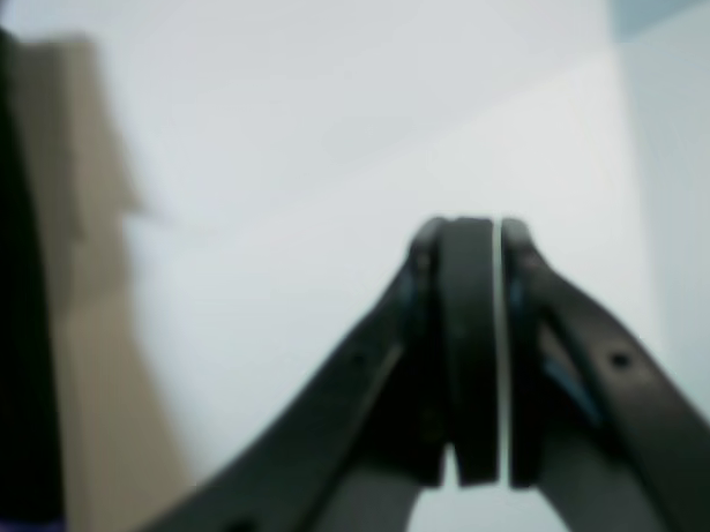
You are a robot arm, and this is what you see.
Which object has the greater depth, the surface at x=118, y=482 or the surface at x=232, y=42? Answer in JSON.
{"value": "surface at x=232, y=42"}

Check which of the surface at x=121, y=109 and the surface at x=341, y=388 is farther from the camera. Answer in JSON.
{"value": "surface at x=121, y=109"}

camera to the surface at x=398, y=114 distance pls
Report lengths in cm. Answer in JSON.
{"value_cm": 24.9}

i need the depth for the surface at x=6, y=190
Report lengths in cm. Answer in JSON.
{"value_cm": 23.9}

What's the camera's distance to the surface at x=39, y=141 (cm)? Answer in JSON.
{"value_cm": 25.3}

